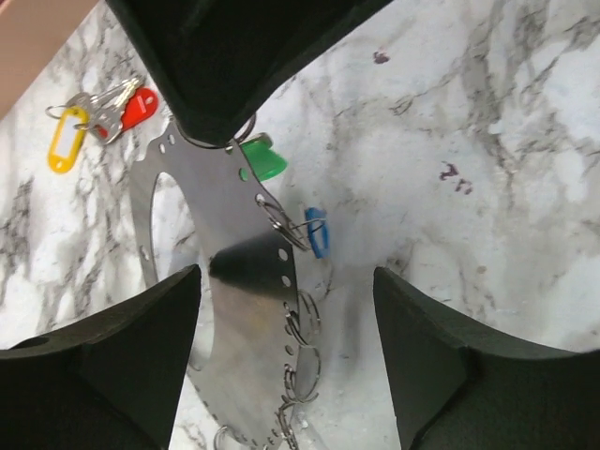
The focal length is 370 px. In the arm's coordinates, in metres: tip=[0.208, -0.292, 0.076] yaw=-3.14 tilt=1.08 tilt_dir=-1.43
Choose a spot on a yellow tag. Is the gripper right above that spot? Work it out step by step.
Yellow tag: at (67, 140)
Spot straight below the gripper: (286, 276)
Offset right in the image ≈ -0.178 m
Offset up in the image ≈ 0.101 m
Image right, in the arm's axes = (cos(yaw), sin(yaw)) = (cos(-3.14), sin(-3.14)) = (-1.000, -0.002)
Image up, in the arm's axes = (-sin(yaw), cos(yaw)) = (0.002, -1.000)
Move = offset right * image right + offset up * image up = -0.178 * (-1.000, -0.002) + 0.101 * (0.002, -1.000) = (0.178, -0.101) m
Goal = tip + move = (0.208, -0.292) + (0.178, -0.101) = (0.386, -0.393) m
Distance to move = sqrt(0.178^2 + (-0.101)^2) = 0.205 m
Lined up (within 0.02 m)? 0.205 >= 0.02, so no
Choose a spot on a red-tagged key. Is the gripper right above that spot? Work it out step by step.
Red-tagged key: at (142, 105)
Spot straight below the gripper: (286, 276)
Offset right in the image ≈ -0.119 m
Offset up in the image ≈ 0.120 m
Image right, in the arm's axes = (cos(yaw), sin(yaw)) = (cos(-3.14), sin(-3.14)) = (-1.000, -0.002)
Image up, in the arm's axes = (-sin(yaw), cos(yaw)) = (0.002, -1.000)
Move = offset right * image right + offset up * image up = -0.119 * (-1.000, -0.002) + 0.120 * (0.002, -1.000) = (0.119, -0.120) m
Goal = tip + move = (0.208, -0.292) + (0.119, -0.120) = (0.327, -0.412) m
Distance to move = sqrt(0.119^2 + (-0.120)^2) = 0.169 m
Lined up (within 0.02 m)? 0.169 >= 0.02, so no
